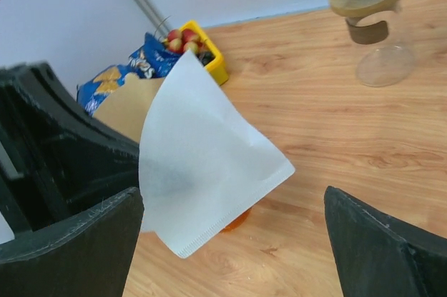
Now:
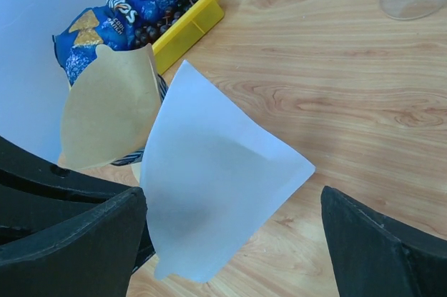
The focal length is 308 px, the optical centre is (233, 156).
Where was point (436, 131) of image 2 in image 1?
[402, 171]
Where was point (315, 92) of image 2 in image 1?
[301, 140]
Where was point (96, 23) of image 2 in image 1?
[119, 76]
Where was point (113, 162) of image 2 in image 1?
moved
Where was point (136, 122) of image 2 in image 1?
hidden
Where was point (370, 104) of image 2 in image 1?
[347, 150]
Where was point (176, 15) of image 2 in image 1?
hidden
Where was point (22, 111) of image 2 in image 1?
hidden
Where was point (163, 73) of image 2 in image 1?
hidden
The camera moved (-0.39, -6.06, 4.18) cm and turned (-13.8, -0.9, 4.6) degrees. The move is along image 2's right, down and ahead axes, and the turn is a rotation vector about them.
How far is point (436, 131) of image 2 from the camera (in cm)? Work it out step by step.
Match in image 1: (402, 171)
Lens distortion: small
Without the rotation = (402, 171) rotated by (13.8, 0.9, -4.6) degrees = (410, 82)
Shift in y = 82 - 131 = -49 px
Pixels from centre = 82 - 156 = -74 px
Depth = (focal length * move down - pixels from centre * move ahead) / shift = (308 * (-6.06) - (-74) * 4.18) / (-49) = (-1866.48 - (-309.32)) / (-49) = -1557.16 / (-49) = 31.8 cm
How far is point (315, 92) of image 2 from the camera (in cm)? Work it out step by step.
Match in image 1: (301, 140)
Lens distortion: small
Without the rotation = (301, 140) rotated by (13.8, 0.9, -4.6) degrees = (305, 57)
Shift in y = 57 - 92 = -35 px
Pixels from centre = 57 - 156 = -99 px
Depth = (focal length * move down - pixels from centre * move ahead) / shift = (308 * (-6.06) - (-99) * 4.18) / (-35) = (-1866.48 - (-413.82)) / (-35) = -1452.66 / (-35) = 41.5 cm
